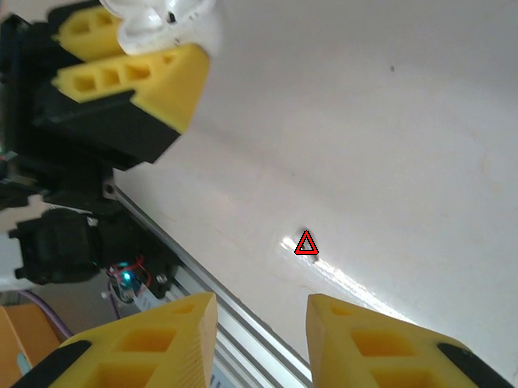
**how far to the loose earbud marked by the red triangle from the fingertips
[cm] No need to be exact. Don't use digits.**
twenty-three centimetres

